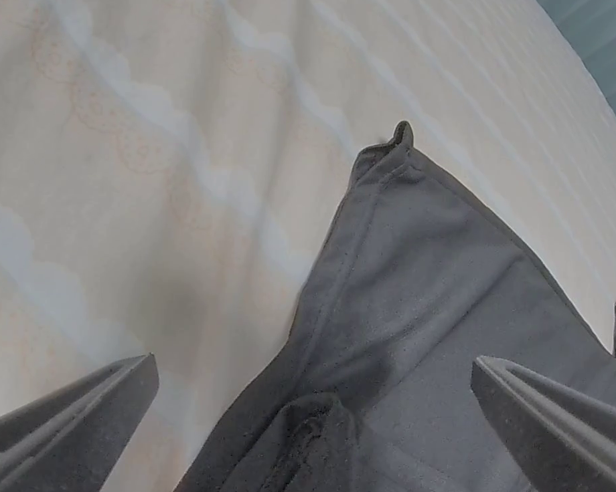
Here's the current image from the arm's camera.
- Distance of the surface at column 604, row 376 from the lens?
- 27.8 centimetres.
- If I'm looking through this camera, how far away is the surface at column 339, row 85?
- 19.3 centimetres.
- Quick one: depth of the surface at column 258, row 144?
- 15.4 centimetres.
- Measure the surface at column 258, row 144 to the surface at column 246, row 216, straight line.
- 3.6 centimetres.
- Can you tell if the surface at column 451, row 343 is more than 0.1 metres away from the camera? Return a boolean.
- True
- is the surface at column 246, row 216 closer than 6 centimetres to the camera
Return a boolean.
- False
